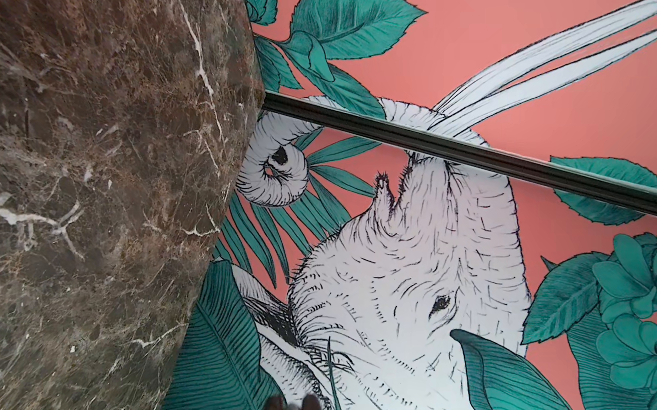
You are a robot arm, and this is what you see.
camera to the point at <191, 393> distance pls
Around 65 centimetres
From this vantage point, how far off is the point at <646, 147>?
Around 68 centimetres
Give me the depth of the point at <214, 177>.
Around 56 centimetres
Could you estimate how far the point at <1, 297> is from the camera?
Around 21 centimetres
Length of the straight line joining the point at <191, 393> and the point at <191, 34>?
Around 62 centimetres
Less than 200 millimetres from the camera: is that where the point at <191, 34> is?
No
